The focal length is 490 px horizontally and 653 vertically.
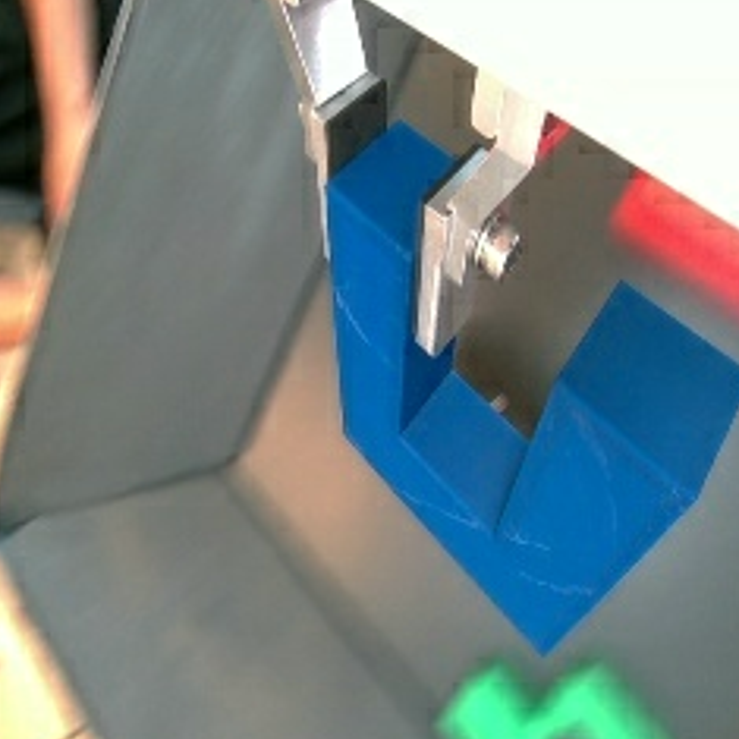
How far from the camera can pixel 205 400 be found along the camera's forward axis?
0.49m

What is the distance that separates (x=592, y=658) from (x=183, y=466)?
40.1 centimetres

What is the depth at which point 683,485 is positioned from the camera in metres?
0.09

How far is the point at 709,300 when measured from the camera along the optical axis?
1.135 ft

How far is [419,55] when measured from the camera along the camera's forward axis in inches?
17.22

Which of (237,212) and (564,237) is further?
(237,212)

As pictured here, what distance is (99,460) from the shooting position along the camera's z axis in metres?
0.49

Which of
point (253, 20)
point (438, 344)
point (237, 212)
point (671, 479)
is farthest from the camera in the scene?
point (237, 212)

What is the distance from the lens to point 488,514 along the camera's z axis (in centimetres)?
16.0

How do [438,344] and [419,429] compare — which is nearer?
[438,344]

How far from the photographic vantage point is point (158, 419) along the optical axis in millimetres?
487

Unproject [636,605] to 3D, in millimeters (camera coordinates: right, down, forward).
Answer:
(202, 134, 367)

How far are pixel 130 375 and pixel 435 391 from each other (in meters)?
0.38

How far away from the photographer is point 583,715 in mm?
358

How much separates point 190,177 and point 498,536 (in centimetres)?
37.6

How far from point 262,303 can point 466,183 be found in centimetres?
38.7

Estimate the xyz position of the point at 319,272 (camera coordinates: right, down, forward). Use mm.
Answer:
(-49, -71, 479)

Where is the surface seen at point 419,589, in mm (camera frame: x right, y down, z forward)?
(46, 150, 443)

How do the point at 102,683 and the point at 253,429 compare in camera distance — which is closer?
the point at 102,683

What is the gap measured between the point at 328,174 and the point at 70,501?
1.584ft

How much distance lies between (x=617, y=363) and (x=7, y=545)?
560mm

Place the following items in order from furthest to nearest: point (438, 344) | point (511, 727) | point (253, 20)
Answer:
1. point (253, 20)
2. point (511, 727)
3. point (438, 344)

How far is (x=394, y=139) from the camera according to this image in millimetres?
139
